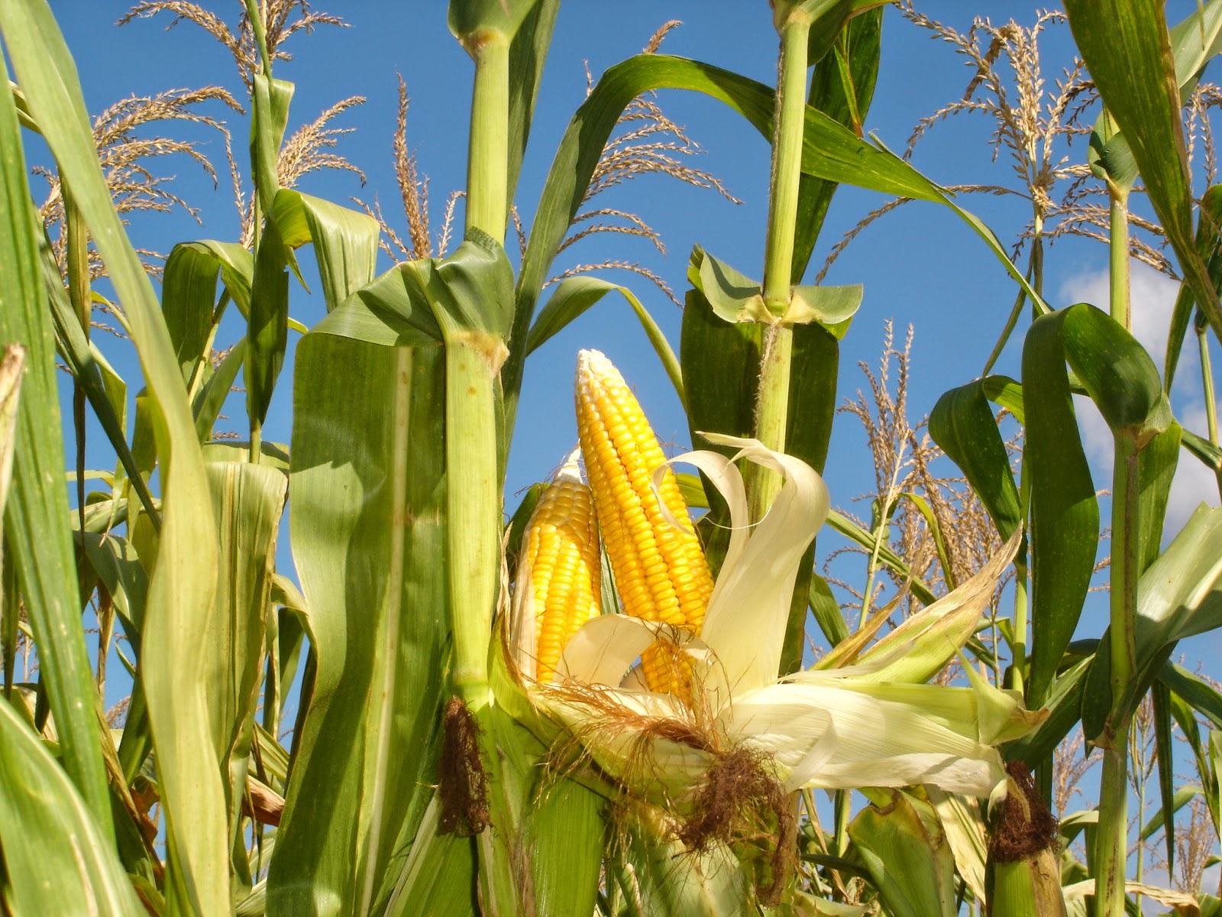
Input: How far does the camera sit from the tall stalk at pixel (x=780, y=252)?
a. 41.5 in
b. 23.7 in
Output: b
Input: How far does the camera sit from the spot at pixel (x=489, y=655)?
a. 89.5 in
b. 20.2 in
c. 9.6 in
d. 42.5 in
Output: b
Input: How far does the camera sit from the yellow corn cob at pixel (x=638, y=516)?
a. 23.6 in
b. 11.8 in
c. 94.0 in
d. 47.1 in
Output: a
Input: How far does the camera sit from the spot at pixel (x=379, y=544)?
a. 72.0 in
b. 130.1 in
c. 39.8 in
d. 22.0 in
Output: d
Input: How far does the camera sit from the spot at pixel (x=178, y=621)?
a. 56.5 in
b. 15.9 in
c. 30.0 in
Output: b
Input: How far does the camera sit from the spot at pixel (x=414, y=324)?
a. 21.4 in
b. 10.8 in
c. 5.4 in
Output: a
